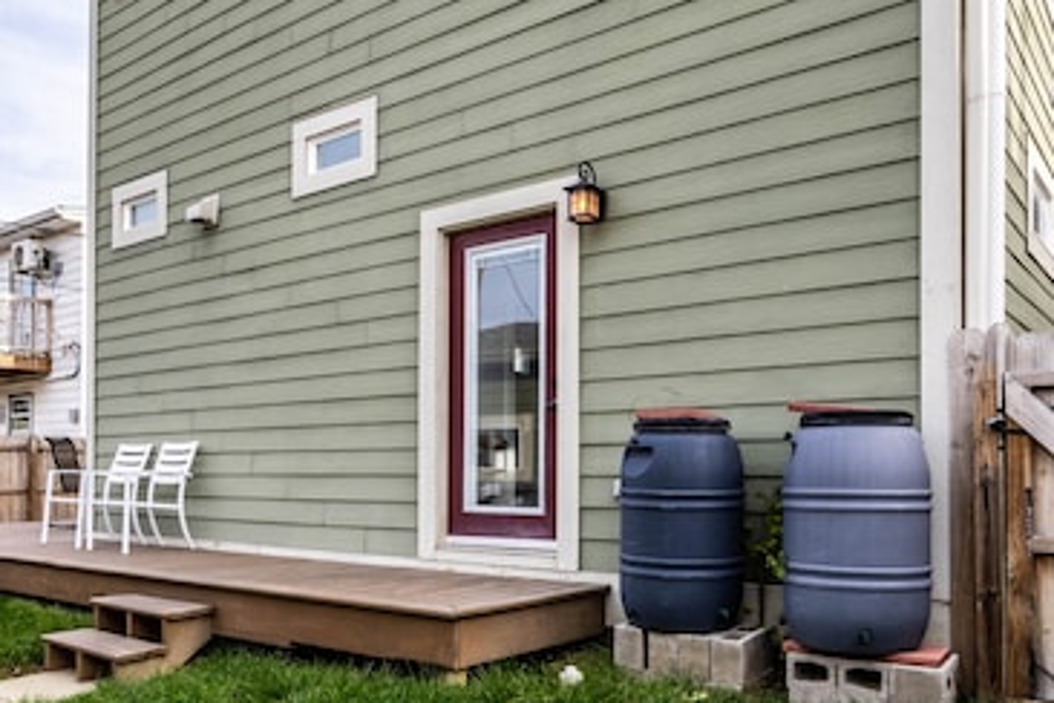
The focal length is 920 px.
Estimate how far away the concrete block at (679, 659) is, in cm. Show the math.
Edges: (648, 658), (710, 658)
True span ~ 24.0 cm
Apparent span = 710 - 648 = 62 px
Depth = focal length * true span / apparent span = 920 * 24.0 / 62 = 356.1 cm
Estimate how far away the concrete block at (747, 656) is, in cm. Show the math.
Edges: (709, 661), (776, 661)
True span ~ 25.3 cm
Apparent span = 776 - 709 = 67 px
Depth = focal length * true span / apparent span = 920 * 25.3 / 67 = 347.4 cm
